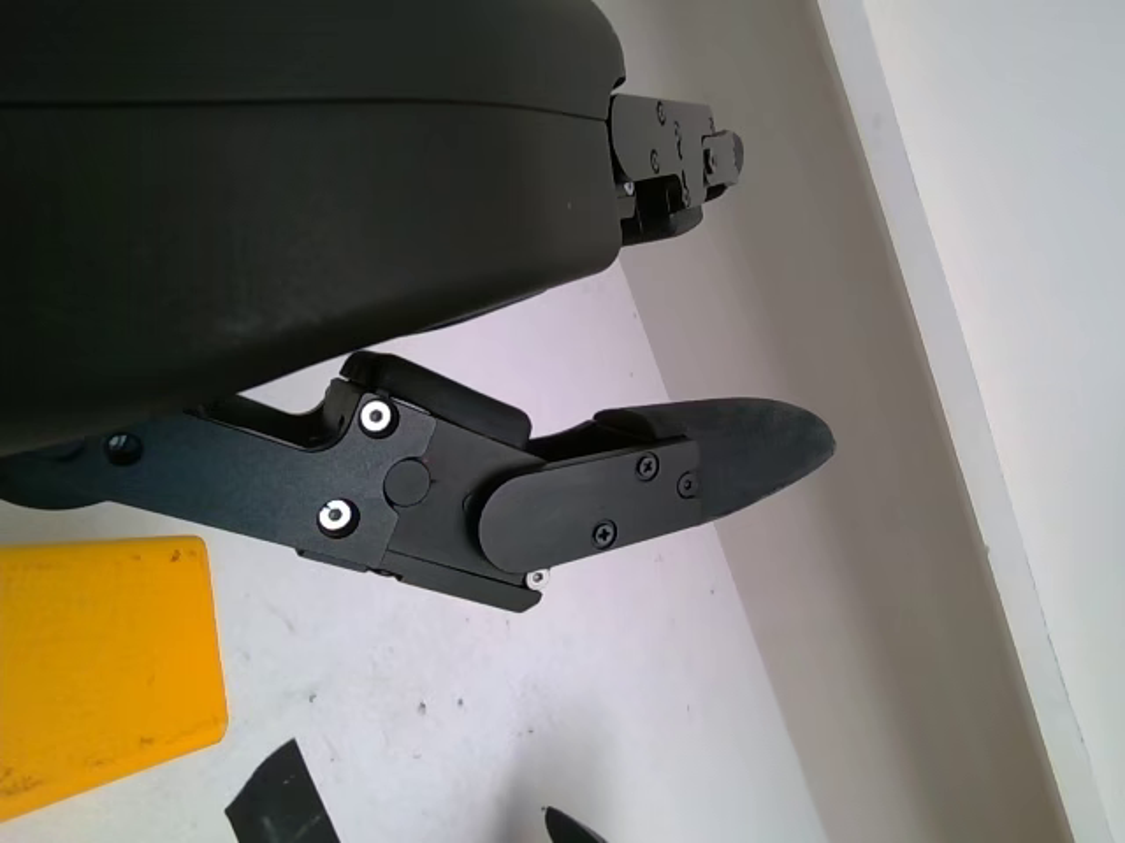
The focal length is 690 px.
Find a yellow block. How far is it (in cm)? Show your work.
Position in the image: (99, 668)
Edge pixels: (99, 542), (114, 780)
Apparent size = sqrt((114 - 99)^2 + (780 - 542)^2) = 238 px
Physical size: about 4.5 cm
Depth = focal length * physical size / apparent size = 690 * 4.5 / 238 = 13.0 cm
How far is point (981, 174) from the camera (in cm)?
54.1
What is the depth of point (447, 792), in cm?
27.7
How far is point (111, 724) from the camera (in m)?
0.131
